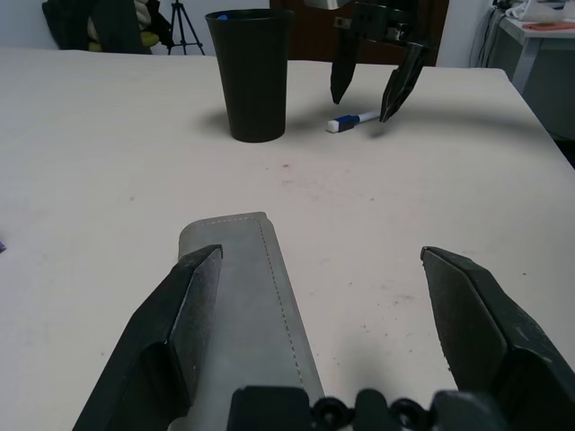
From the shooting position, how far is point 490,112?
0.415 m

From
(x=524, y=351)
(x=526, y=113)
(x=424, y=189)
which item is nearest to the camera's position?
(x=524, y=351)

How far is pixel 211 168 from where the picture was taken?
12.70 inches

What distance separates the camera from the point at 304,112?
1.420 ft

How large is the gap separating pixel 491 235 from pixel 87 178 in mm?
330

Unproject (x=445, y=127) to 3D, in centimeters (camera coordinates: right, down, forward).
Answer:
(17.0, -10.0, 38.1)

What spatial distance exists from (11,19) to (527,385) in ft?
6.050

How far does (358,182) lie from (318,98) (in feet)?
0.738

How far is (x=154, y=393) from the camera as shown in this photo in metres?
0.075

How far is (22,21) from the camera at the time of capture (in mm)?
1357

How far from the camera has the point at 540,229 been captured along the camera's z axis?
0.779 feet

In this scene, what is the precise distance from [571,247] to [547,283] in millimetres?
45

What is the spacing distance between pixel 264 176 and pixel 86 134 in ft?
0.776

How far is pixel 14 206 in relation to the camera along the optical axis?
281mm

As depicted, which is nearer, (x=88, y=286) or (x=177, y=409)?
(x=177, y=409)

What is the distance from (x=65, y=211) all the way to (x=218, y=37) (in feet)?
0.635

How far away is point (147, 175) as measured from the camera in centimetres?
31.6

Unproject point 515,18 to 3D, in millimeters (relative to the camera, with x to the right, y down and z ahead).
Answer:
(836, -744, 1286)

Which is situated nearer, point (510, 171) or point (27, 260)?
point (27, 260)

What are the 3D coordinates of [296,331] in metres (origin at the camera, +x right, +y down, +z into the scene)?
(0.003, 0.048, 0.152)

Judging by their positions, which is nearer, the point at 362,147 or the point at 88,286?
the point at 88,286

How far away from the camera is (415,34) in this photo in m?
0.310

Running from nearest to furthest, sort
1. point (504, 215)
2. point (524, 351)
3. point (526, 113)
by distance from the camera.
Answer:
point (524, 351), point (504, 215), point (526, 113)
